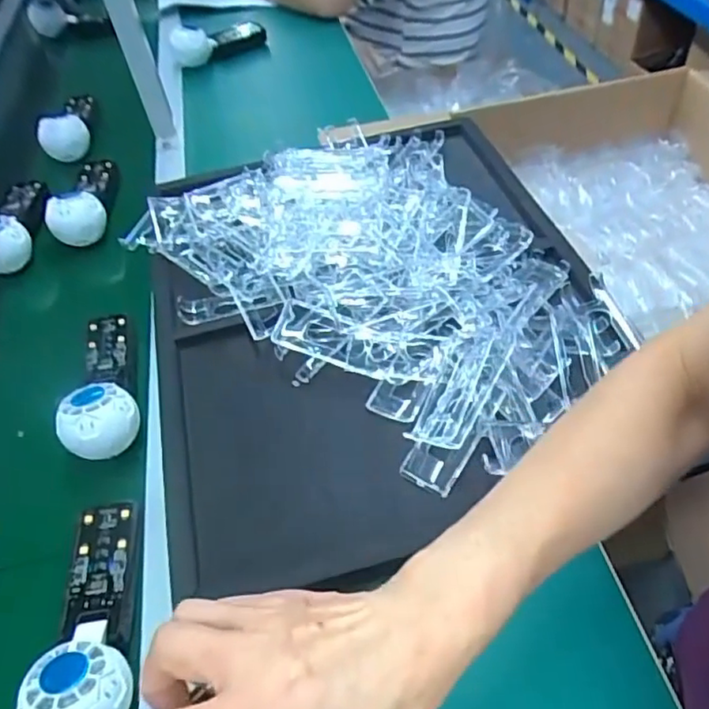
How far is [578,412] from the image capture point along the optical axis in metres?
0.31

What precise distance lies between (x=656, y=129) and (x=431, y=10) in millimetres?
652

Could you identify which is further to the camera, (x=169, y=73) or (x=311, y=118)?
(x=311, y=118)

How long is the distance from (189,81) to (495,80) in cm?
70.9

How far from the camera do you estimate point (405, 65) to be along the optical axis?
1474 mm

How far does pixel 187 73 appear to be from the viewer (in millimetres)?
1138

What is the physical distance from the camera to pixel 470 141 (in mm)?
800

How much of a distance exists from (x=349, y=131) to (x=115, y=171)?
0.33m

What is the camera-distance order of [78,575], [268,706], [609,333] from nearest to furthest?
[268,706]
[78,575]
[609,333]

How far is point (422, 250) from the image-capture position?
0.59 metres

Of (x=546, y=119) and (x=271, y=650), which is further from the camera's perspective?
(x=546, y=119)

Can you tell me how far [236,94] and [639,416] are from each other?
114.0cm

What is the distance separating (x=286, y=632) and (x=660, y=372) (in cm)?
21.2

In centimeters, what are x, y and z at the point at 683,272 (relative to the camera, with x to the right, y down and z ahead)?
(42.6, -10.6, 77.3)

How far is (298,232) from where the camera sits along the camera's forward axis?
23.91 inches

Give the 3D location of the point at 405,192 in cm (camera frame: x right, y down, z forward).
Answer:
(5.3, -16.9, 63.8)

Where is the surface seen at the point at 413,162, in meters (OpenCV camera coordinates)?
(0.072, -0.231, 0.738)

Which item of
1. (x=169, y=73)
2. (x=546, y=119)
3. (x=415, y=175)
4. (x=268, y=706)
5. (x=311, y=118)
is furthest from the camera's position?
(x=311, y=118)

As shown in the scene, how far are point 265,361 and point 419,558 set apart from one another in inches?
13.08

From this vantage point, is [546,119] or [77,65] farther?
[77,65]

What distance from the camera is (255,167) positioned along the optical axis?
0.78 meters

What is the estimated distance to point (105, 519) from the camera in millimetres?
482

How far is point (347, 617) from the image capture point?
0.845 feet
